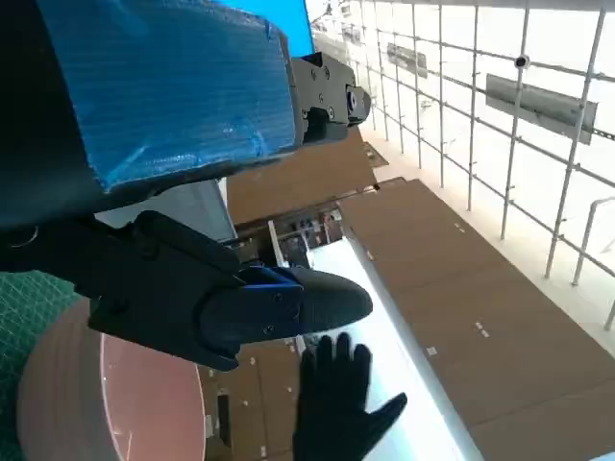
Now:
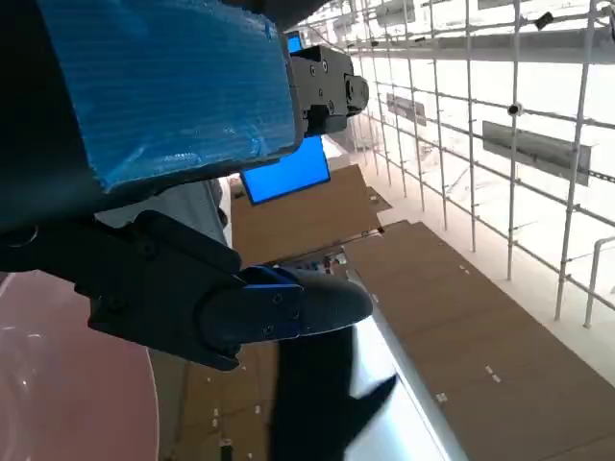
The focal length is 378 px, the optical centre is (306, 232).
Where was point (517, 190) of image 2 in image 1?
[517, 148]
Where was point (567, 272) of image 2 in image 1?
[560, 232]
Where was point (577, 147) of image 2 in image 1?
[583, 103]
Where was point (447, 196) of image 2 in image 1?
[445, 153]
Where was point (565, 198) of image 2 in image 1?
[566, 157]
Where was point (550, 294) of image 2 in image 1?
[541, 253]
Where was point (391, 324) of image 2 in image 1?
[385, 280]
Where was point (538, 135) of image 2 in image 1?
[544, 91]
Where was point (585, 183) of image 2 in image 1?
[587, 142]
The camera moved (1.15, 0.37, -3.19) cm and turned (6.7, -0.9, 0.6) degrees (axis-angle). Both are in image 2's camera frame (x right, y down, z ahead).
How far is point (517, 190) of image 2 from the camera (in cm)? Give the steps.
In image 1: (517, 148)
Lens distortion: small
Without the rotation = (517, 148) rotated by (-6.7, 0.9, -0.6) degrees = (520, 191)
Disparity in x = 520 − 517 = 3 px, too small to triangulate
Depth by eye ≈ 340.4 cm
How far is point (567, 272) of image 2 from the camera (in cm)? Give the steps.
In image 1: (560, 232)
Lens distortion: small
Without the rotation = (560, 232) rotated by (-6.7, 0.9, -0.6) degrees = (571, 274)
Disparity in x = 571 − 567 = 4 px, too small to triangulate
Depth by eye ≈ 307.8 cm
